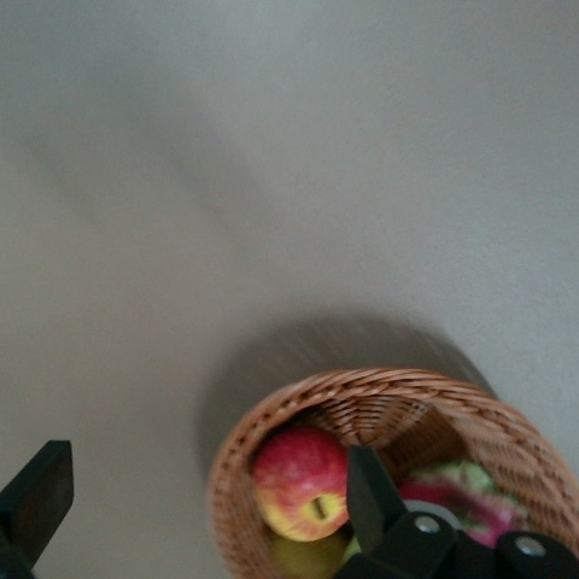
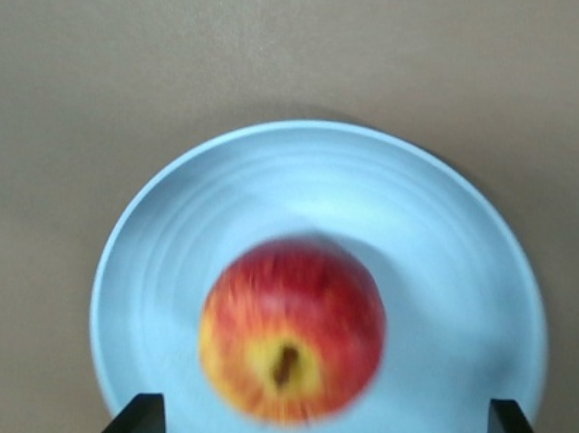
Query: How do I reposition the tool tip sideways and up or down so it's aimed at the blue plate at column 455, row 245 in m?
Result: 0.051 meters to the right, 0.045 meters up
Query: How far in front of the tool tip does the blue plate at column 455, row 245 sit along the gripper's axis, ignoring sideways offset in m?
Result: 0.081 meters
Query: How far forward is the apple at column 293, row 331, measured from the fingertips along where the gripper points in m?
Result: 0.037 meters
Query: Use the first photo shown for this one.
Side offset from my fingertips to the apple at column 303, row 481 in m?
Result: 0.050 meters to the right
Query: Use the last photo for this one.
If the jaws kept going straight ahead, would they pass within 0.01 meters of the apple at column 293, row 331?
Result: no
